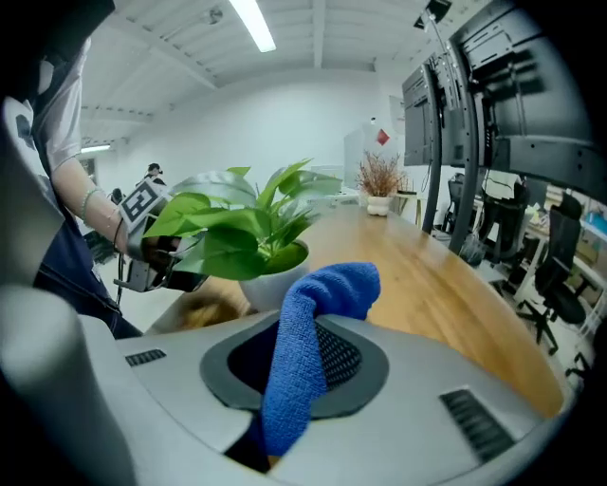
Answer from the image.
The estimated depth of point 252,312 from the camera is 189 millimeters.
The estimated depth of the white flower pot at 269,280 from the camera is 145 millimeters.
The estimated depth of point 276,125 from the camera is 1720 millimeters.
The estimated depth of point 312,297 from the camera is 99 millimeters.
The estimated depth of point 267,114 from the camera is 1650 millimeters.
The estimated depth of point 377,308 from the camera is 179 millimeters.
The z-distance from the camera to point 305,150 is 1844 millimeters.
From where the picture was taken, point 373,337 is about 62 millimeters away.
